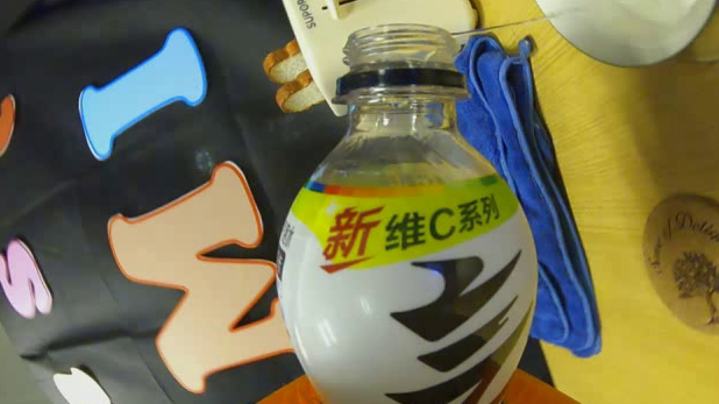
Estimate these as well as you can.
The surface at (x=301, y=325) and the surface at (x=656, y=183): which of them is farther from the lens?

the surface at (x=656, y=183)

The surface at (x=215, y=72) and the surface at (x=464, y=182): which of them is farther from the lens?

the surface at (x=215, y=72)

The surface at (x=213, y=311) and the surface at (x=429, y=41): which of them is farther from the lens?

the surface at (x=213, y=311)

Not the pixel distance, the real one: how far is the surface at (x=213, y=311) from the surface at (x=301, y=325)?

60.5cm

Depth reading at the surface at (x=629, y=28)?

13.0cm

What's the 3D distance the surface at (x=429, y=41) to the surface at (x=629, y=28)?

13.7cm

